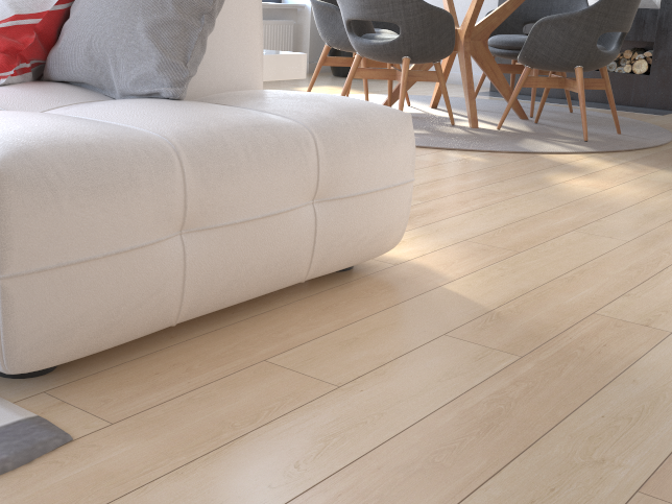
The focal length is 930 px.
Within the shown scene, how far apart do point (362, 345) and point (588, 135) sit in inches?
142

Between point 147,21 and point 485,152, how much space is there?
257 centimetres

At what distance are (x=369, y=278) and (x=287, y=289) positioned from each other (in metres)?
0.24

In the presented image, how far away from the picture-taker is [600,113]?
622 centimetres

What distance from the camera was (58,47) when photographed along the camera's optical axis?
227 centimetres

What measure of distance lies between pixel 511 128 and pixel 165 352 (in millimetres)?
3780

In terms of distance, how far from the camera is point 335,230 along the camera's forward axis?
2.14m

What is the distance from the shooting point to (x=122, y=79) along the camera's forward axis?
2.14 metres

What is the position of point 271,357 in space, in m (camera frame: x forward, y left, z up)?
(1.79, 0.12, -0.20)

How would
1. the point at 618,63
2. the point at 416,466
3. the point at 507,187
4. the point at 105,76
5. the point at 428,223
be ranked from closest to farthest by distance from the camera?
1. the point at 416,466
2. the point at 105,76
3. the point at 428,223
4. the point at 507,187
5. the point at 618,63

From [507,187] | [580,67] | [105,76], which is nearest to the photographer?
[105,76]

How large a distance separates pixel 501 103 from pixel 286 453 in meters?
5.40

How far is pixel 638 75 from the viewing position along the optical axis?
6.78 metres

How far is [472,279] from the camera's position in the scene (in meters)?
2.38

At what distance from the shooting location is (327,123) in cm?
210

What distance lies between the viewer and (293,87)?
7.07 m

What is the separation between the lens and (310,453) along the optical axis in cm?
142

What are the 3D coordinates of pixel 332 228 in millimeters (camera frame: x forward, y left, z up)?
(2128, 9, 55)

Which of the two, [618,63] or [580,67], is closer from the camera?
[580,67]

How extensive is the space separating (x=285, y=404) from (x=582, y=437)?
0.50 meters

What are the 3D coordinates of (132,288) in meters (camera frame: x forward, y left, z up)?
(1.65, 0.37, -0.07)

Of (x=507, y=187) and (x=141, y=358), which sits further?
(x=507, y=187)

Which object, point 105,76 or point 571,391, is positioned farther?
point 105,76
